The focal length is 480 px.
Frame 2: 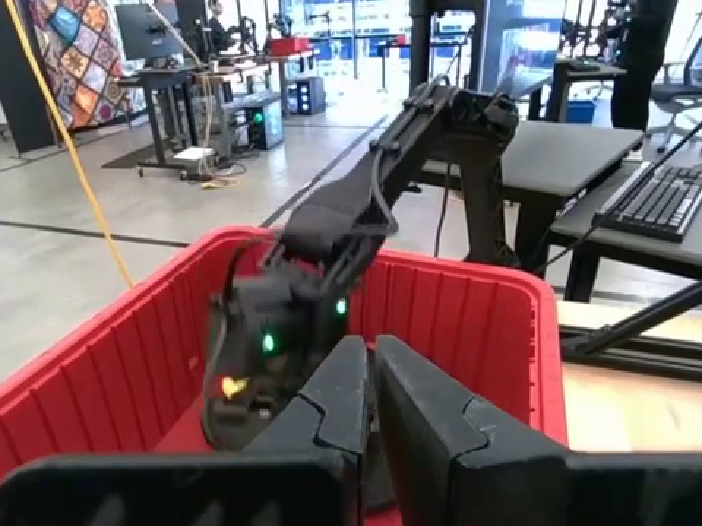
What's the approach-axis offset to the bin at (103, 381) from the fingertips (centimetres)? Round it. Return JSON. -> {"result_cm": 30}
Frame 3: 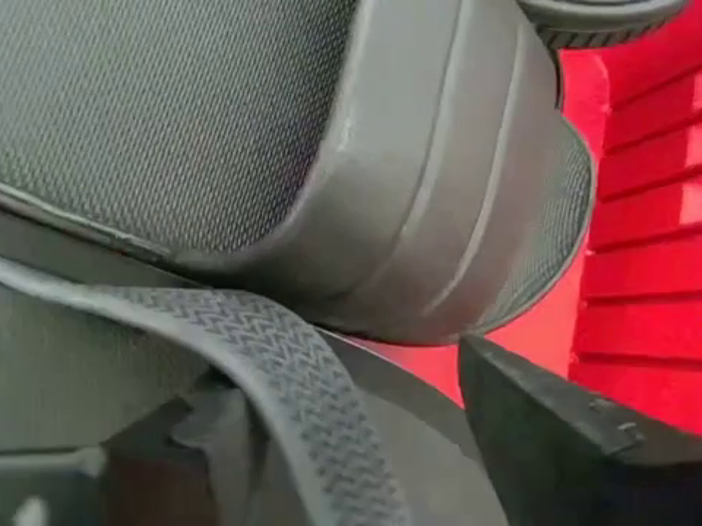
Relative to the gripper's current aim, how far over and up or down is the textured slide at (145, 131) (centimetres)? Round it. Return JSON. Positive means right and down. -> {"right_cm": -5, "down_cm": -5}
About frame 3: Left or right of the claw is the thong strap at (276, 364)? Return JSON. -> {"result": "left"}
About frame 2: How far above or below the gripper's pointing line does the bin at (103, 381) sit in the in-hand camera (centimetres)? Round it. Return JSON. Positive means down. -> {"down_cm": 21}
